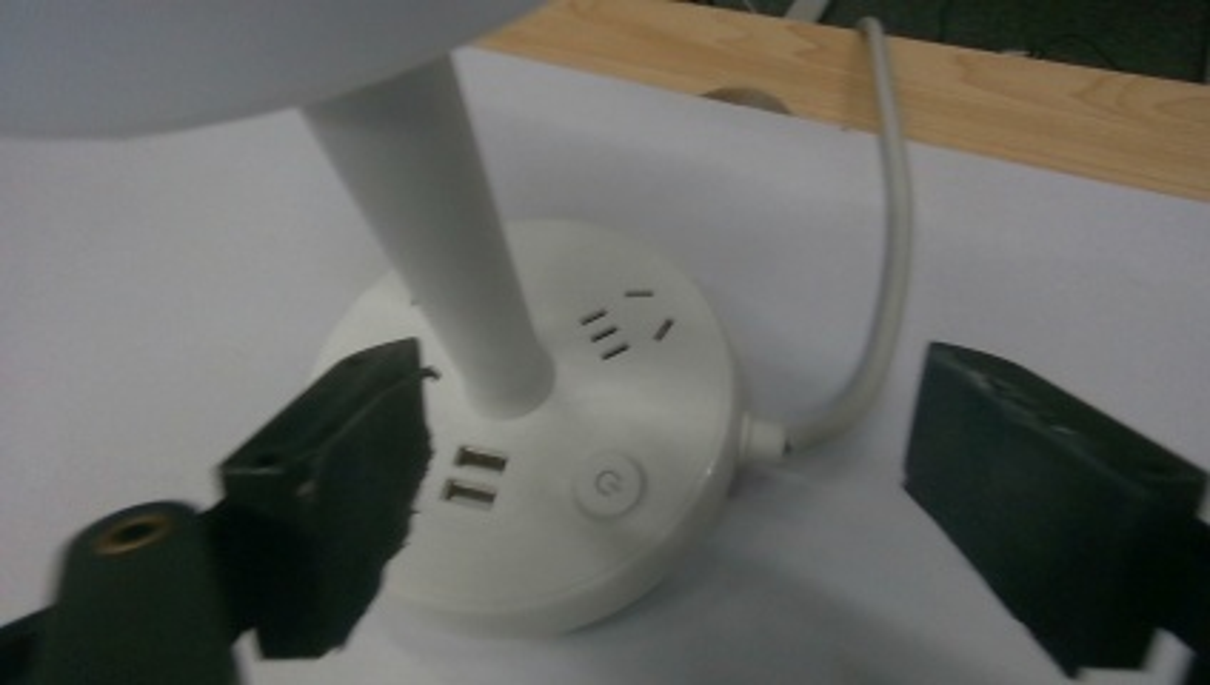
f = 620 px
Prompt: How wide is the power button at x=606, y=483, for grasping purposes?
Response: 1.6 cm

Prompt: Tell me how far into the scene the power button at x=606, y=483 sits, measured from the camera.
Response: 14.3 cm

